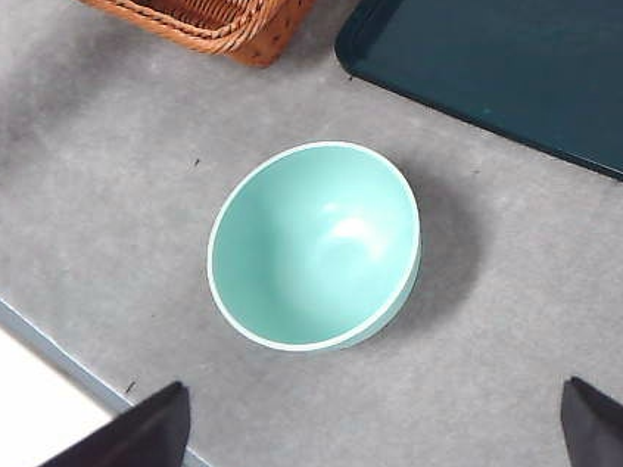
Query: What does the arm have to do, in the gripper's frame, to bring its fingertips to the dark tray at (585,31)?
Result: Right by 12.9 cm; up by 4.5 cm; forward by 32.7 cm.
